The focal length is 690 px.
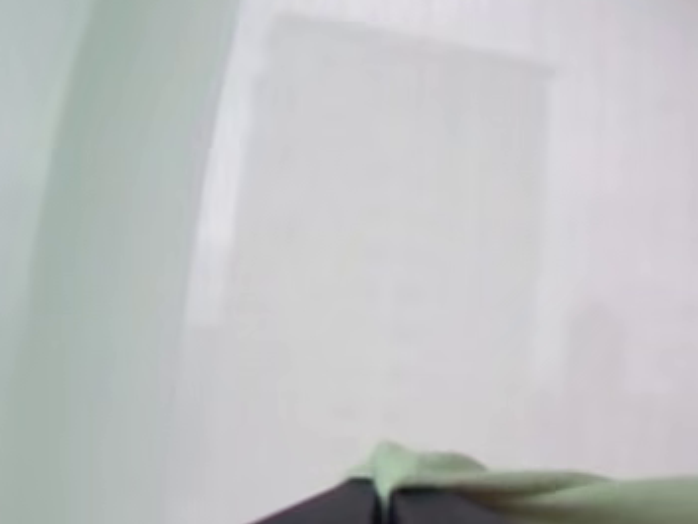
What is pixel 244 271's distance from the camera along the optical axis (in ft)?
1.75

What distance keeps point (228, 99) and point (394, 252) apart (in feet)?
0.61

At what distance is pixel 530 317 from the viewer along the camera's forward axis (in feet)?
1.82

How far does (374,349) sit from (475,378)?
86mm

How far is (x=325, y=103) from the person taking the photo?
1.843 ft

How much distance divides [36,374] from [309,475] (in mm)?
232

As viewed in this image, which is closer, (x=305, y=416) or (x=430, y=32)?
(x=305, y=416)

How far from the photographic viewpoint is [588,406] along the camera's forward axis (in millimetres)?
550

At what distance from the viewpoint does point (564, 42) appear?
1.962 feet

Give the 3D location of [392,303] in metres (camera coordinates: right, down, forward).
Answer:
(0.034, 0.033, 0.543)

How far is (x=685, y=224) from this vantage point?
0.59m

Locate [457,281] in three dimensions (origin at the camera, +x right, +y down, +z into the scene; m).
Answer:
(0.088, 0.016, 0.552)

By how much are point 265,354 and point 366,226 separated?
130 mm

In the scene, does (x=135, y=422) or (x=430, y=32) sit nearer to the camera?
(x=135, y=422)

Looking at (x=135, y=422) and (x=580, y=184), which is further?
(x=580, y=184)

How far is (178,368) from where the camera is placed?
0.52 m

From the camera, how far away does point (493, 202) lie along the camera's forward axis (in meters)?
0.57

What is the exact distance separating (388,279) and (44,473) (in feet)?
1.05

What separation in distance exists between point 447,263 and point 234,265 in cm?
17.1

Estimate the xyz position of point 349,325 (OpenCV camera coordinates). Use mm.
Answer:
(0, 50, 537)

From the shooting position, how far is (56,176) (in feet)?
1.73
